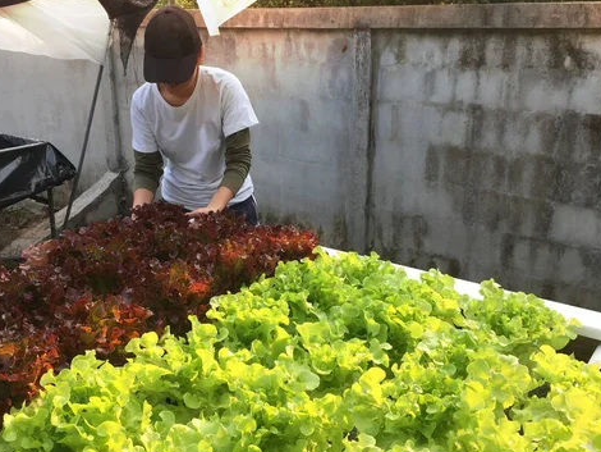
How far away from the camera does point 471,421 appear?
161 cm

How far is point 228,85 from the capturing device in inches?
126

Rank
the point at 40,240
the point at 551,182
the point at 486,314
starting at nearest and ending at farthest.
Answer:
the point at 486,314, the point at 551,182, the point at 40,240

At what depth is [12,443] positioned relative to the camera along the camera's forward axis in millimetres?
1450

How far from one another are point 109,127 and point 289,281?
215 inches

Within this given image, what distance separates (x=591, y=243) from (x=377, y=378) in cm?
321

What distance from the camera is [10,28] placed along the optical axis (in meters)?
5.90

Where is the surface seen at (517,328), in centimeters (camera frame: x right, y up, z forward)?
(74, -35, 214)

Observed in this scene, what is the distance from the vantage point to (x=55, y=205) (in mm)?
8329

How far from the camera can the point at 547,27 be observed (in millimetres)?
4074

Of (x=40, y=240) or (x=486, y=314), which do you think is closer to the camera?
(x=486, y=314)

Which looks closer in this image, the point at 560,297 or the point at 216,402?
the point at 216,402

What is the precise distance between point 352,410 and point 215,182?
79.0 inches

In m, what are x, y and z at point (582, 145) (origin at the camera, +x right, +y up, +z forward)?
(1.89, 0.54, 4.17)

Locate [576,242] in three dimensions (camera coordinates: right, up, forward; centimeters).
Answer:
(193, -11, 437)

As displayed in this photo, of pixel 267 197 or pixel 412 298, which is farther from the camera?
pixel 267 197

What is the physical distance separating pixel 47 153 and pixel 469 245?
3546mm

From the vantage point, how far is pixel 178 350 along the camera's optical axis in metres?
1.80

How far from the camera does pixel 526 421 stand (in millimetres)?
1717

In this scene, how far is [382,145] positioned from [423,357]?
3.32 m

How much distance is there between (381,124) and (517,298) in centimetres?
298

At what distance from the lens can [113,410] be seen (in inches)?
60.7

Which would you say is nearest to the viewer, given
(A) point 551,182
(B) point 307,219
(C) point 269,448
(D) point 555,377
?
(C) point 269,448
